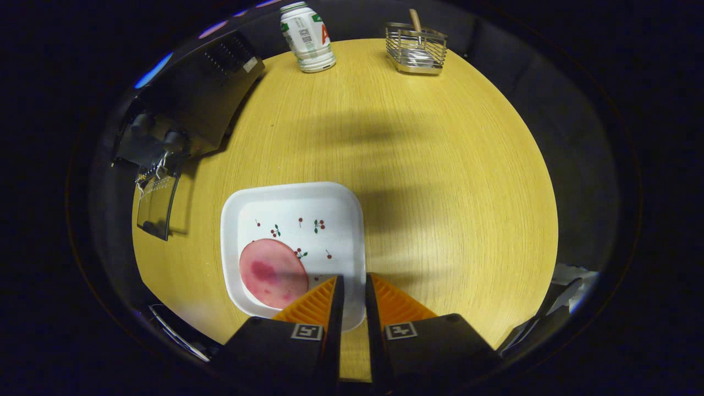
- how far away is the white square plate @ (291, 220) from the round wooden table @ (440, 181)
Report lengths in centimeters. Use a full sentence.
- Measured point to point, the round wooden table @ (440, 181) and the white square plate @ (291, 220) are 14.9 cm apart.
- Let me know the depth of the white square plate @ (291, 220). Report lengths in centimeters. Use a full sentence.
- The estimated depth of the white square plate @ (291, 220) from the camera is 16.4 cm.
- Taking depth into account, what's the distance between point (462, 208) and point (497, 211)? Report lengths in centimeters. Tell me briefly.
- The distance of point (462, 208) from point (497, 211) is about 4.7 cm.
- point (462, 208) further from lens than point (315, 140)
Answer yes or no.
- No.
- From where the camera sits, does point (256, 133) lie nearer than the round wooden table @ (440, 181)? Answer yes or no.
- No.
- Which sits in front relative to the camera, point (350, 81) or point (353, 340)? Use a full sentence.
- Comparing point (350, 81) with point (353, 340), the nearer to the camera is point (353, 340).
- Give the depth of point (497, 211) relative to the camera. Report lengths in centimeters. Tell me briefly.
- The distance between the lens and point (497, 211) is 14.7 cm.
